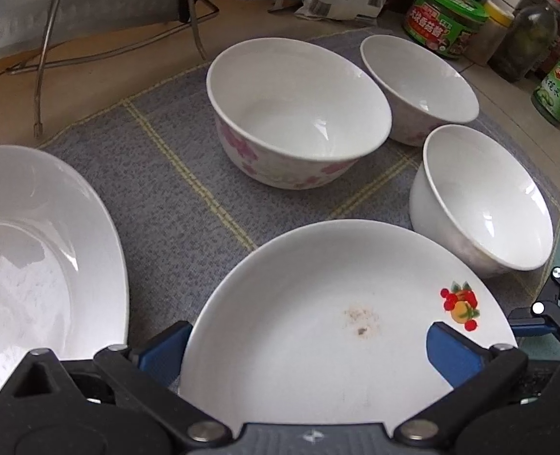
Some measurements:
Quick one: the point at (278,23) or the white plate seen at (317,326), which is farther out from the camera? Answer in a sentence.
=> Checking the white plate seen at (317,326) against the point at (278,23), the farther from the camera turns out to be the point at (278,23).
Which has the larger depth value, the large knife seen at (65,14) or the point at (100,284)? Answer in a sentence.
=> Comparing the point at (100,284) and the large knife seen at (65,14), the more distant object is the large knife seen at (65,14).
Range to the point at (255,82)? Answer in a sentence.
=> The camera is separated from the point at (255,82) by 221 millimeters.
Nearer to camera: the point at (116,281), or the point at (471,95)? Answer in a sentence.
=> Measured from the camera, the closer of the point at (116,281) and the point at (471,95) is the point at (116,281).
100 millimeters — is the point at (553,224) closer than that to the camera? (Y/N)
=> N
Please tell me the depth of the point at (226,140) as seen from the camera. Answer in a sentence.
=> The camera is separated from the point at (226,140) by 191 millimeters.
